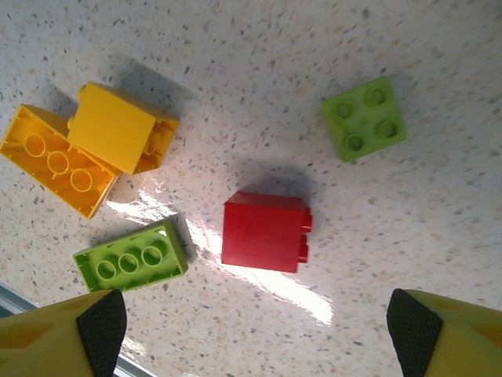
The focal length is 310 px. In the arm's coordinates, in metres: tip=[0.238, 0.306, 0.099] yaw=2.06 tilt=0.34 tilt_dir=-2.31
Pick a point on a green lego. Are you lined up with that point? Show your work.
Green lego: at (363, 115)
Where the gripper would land: (269, 246)
Gap right in the picture ≈ 0.044 m
Gap up in the picture ≈ 0.062 m
Picture right, in the arm's axes = (cos(yaw), sin(yaw)) = (cos(2.06), sin(2.06)) = (-0.470, 0.883)
Picture up, in the arm's axes = (-sin(yaw), cos(yaw)) = (-0.883, -0.470)
Move = gap right * picture right + gap up * picture up = 0.044 * (-0.470, 0.883) + 0.062 * (-0.883, -0.470) = (-0.075, 0.010) m
Goal = tip + move = (0.238, 0.306) + (-0.075, 0.010) = (0.163, 0.316) m
Distance to move = sqrt((-0.075)^2 + 0.010^2) = 0.076 m
Lined up (within 0.02 m)? 0.076 >= 0.02, so no
